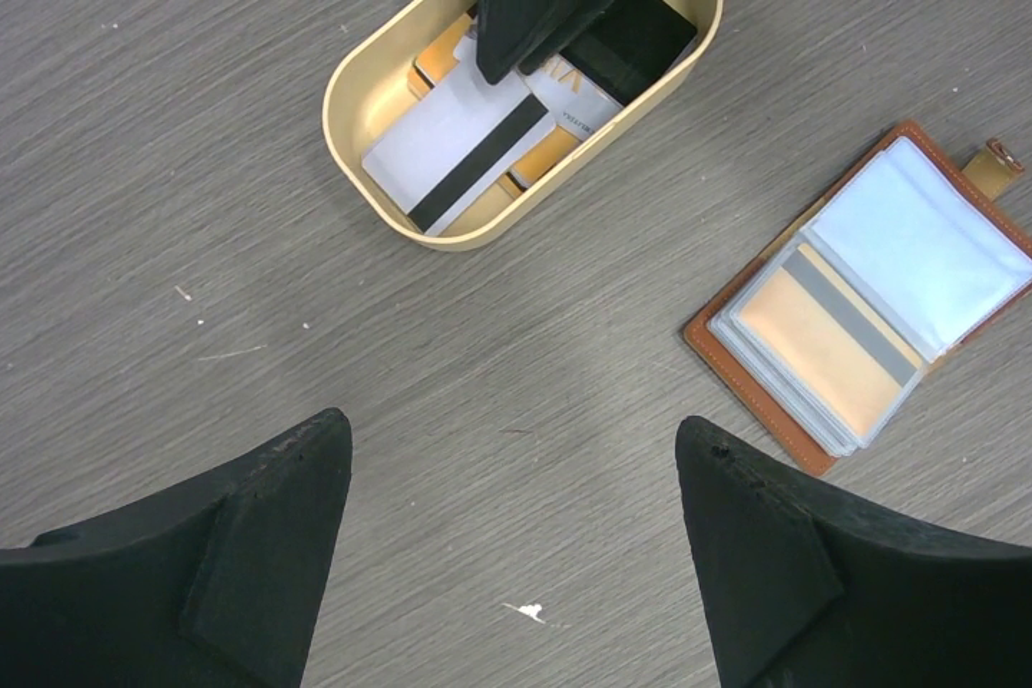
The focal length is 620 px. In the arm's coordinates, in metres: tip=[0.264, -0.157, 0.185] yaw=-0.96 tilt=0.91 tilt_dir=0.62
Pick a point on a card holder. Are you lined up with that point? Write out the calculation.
Card holder: at (992, 171)
Going straight down, the gripper lands at: (521, 395)
Gap right in the picture ≈ 0.235 m
Gap up in the picture ≈ 0.111 m
Picture right, in the arm's axes = (cos(yaw), sin(yaw)) = (cos(-0.96), sin(-0.96)) = (0.574, -0.819)
Picture up, in the arm's axes = (-sin(yaw), cos(yaw)) = (0.819, 0.574)
Move = gap right * picture right + gap up * picture up = 0.235 * (0.574, -0.819) + 0.111 * (0.819, 0.574) = (0.226, -0.129) m
New position = tip + move = (0.264, -0.157) + (0.226, -0.129) = (0.490, -0.286) m
Distance to move = sqrt(0.226^2 + (-0.129)^2) = 0.260 m
Lined up (within 0.02 m)? 0.260 >= 0.02, so no
